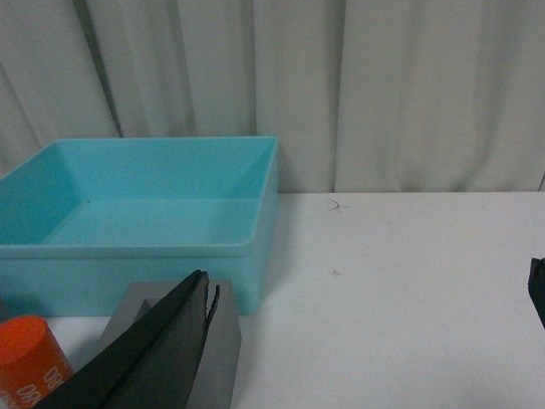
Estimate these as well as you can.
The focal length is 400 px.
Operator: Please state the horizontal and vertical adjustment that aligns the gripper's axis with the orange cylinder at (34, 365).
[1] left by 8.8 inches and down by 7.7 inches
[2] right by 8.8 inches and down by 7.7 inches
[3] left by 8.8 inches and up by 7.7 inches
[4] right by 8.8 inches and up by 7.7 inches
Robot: [1] left by 8.8 inches and down by 7.7 inches
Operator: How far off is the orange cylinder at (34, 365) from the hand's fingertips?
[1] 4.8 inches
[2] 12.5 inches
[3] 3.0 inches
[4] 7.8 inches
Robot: [2] 12.5 inches
